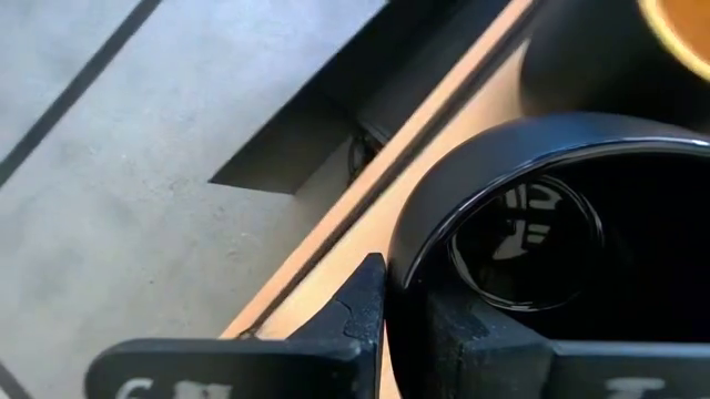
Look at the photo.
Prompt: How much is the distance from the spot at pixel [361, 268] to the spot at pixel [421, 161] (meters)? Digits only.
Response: 0.131

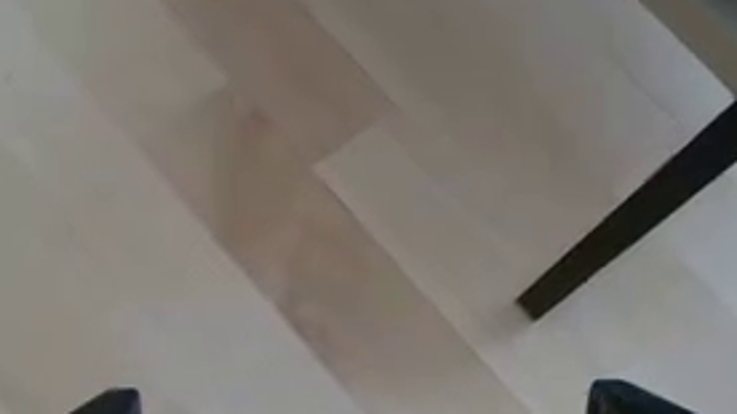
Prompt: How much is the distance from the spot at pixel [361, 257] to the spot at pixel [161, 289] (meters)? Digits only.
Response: 0.074

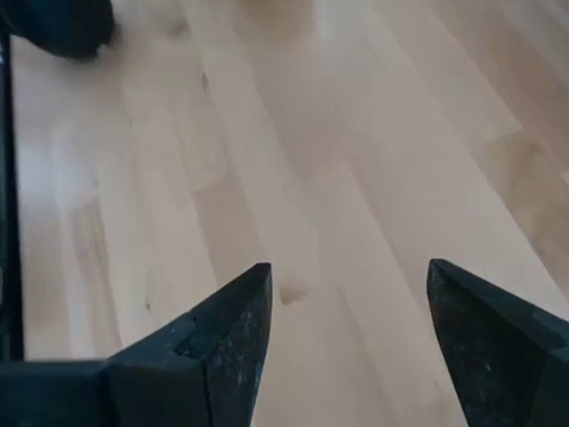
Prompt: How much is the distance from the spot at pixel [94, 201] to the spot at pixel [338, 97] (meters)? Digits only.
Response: 0.259

